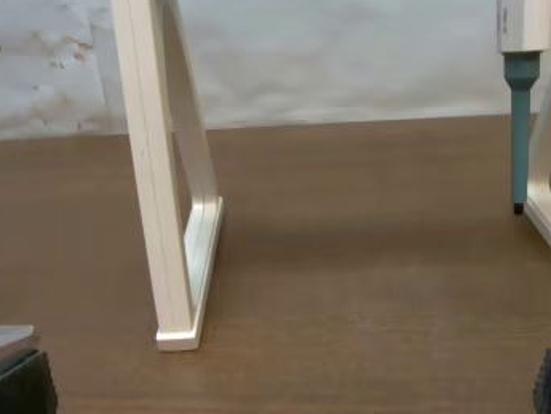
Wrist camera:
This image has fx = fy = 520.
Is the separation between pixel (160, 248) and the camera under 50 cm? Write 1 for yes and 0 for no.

1

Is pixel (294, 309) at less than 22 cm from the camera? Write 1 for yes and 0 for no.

0

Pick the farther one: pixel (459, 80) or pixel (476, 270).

pixel (459, 80)

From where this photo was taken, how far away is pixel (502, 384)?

29.4 cm

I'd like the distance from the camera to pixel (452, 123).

59.0 cm

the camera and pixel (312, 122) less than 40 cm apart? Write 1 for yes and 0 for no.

0

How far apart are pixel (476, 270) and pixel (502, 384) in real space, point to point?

10.1 cm

